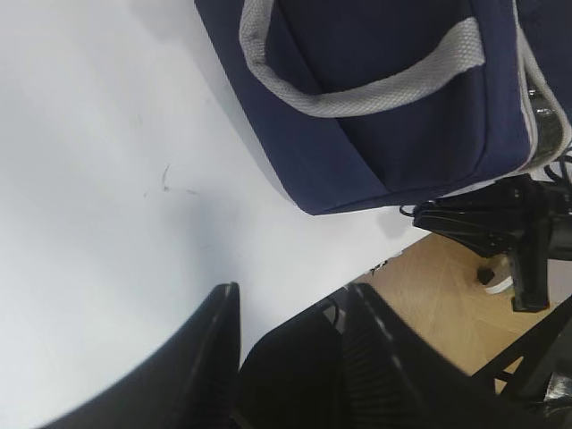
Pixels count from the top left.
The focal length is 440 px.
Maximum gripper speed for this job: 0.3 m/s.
For the point at (x=15, y=307) and the bag at (x=393, y=115), whose distance to the camera is larger? Answer: point at (x=15, y=307)
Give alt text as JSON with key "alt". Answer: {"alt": "Tilted close-up of dark navy fabric with pale woven straps on a white surface, with black mechanical parts and a brown floor nearby"}
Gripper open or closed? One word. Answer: Open
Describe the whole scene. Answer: A dark navy fabric item with pale woven straps lies on a white surface, seen at a tilt. Blurry black gripper parts fill the bottom of the view, and another black mechanical part stands out at the right. Beyond the white surface's edge is a brown floor.
I need to know which of the point at (x=169, y=92) and the point at (x=407, y=152) is farther from the camera. Answer: point at (x=169, y=92)
Checking: how far is the point at (x=4, y=320) from my camera right now? (Unit: centimetres) A rough figure will do. Number only. Answer: 31
closer to camera: the point at (x=79, y=193) or the point at (x=120, y=400)? Answer: point at (x=120, y=400)
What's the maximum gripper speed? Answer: 0.3 m/s
